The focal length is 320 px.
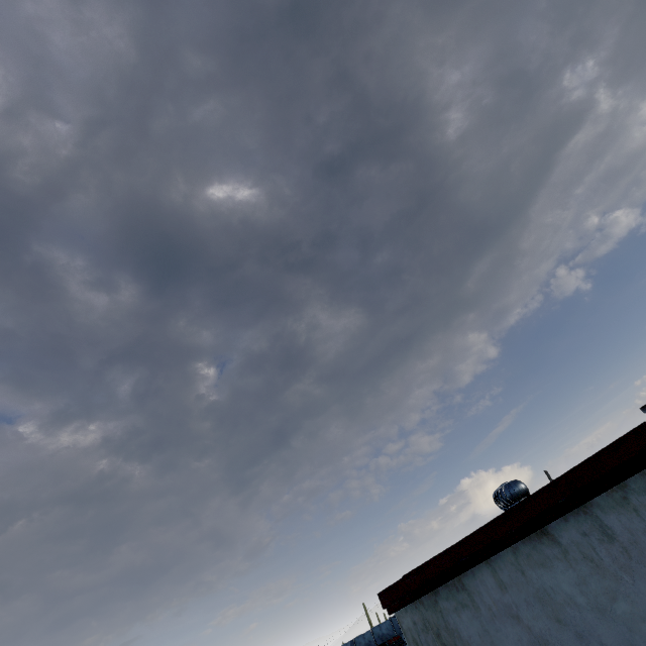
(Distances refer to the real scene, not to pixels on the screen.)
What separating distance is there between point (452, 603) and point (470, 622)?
0.76 feet

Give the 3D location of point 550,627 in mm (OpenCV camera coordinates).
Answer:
(2143, 2865, 3041)

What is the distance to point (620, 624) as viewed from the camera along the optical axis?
8.84 feet

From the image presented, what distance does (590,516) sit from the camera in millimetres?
2951

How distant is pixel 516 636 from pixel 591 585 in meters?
1.00

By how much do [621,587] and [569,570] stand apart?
1.19ft

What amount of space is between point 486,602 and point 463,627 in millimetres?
456

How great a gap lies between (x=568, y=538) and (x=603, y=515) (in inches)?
15.6

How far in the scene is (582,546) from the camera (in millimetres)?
2959

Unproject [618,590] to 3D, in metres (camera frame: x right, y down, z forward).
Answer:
(2.50, 2.27, 2.74)

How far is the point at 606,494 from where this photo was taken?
290 cm

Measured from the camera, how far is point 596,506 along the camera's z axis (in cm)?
294

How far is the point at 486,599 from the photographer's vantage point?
3506 millimetres

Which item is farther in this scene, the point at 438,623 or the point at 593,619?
the point at 438,623

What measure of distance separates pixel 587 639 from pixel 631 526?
109cm

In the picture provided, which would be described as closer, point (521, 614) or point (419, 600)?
point (521, 614)

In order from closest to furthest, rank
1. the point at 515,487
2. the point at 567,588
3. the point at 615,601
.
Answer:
1. the point at 615,601
2. the point at 567,588
3. the point at 515,487

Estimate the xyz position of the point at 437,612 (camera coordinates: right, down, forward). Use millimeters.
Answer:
(1379, 3482, 3889)

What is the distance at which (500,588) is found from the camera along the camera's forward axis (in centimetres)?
342

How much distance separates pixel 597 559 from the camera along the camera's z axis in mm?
2871

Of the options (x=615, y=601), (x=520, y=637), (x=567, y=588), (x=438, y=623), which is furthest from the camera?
(x=438, y=623)

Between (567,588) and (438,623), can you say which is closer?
(567,588)

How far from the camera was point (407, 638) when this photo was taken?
163 inches
